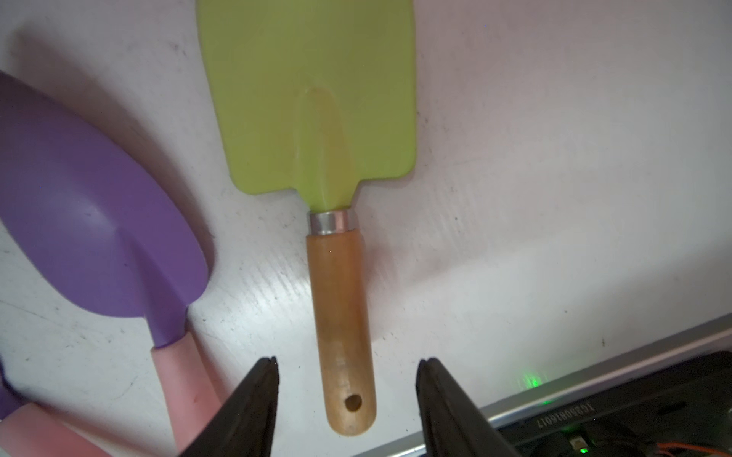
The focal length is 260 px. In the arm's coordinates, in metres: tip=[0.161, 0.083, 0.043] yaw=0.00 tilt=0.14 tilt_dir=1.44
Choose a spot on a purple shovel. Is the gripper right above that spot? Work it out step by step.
Purple shovel: pixel (90, 218)
Spot straight below the gripper: (355, 357)
Error right in the image ≈ -0.111 m
Error up in the image ≈ 0.048 m
Image right, in the arm's axes = (cos(yaw), sin(yaw)) = (cos(0.00), sin(0.00)) = (1.000, 0.000)
Image up, in the arm's axes = (-sin(yaw), cos(yaw)) = (0.000, 1.000)
Move = error right · image right + error up · image up = -0.111 · (1.000, 0.000) + 0.048 · (0.000, 1.000) = (-0.111, 0.048) m
New position = tip + move = (0.161, 0.083) + (-0.111, 0.048) = (0.050, 0.131) m
Length of the move = √((-0.111)² + 0.048²) = 0.121 m
Lined up (within 0.02 m)? 0.121 ≥ 0.02, so no
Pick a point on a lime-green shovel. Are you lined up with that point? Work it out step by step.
Lime-green shovel: pixel (309, 64)
Spot straight below the gripper: (355, 357)
Error right in the image ≈ -0.016 m
Error up in the image ≈ 0.100 m
Image right, in the arm's axes = (cos(yaw), sin(yaw)) = (cos(0.00), sin(0.00)) = (1.000, 0.000)
Image up, in the arm's axes = (-sin(yaw), cos(yaw)) = (0.000, 1.000)
Move = error right · image right + error up · image up = -0.016 · (1.000, 0.000) + 0.100 · (0.000, 1.000) = (-0.016, 0.100) m
New position = tip + move = (0.161, 0.083) + (-0.016, 0.100) = (0.145, 0.183) m
Length of the move = √((-0.016)² + 0.100²) = 0.101 m
Lined up (within 0.02 m)? 0.101 ≥ 0.02, so no
